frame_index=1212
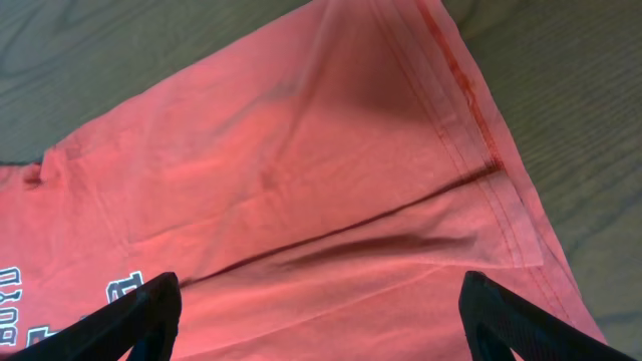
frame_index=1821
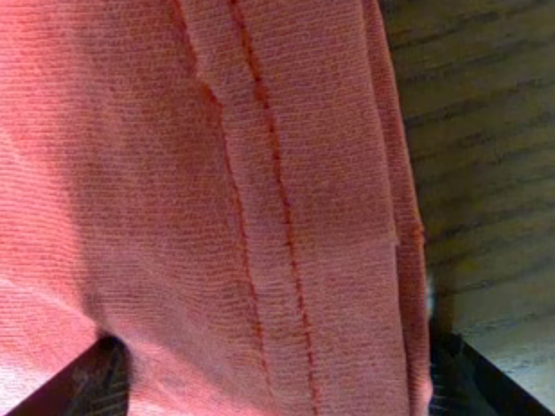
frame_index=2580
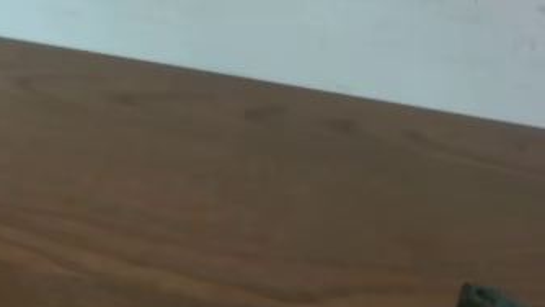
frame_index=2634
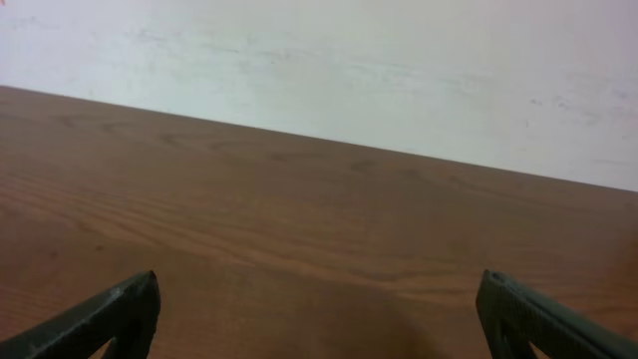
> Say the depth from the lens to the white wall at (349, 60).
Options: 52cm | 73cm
52cm
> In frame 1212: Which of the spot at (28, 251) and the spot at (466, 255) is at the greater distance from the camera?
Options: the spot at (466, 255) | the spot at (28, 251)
the spot at (28, 251)
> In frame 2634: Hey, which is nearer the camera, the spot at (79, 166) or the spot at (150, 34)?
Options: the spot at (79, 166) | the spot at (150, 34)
the spot at (79, 166)
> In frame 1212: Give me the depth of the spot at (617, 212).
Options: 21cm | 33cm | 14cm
21cm
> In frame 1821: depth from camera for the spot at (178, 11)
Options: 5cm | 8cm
8cm
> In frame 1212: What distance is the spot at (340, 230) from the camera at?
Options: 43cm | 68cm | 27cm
27cm
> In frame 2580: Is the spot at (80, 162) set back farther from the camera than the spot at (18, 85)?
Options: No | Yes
No
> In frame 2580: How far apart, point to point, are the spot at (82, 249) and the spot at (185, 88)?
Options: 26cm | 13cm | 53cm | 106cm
26cm
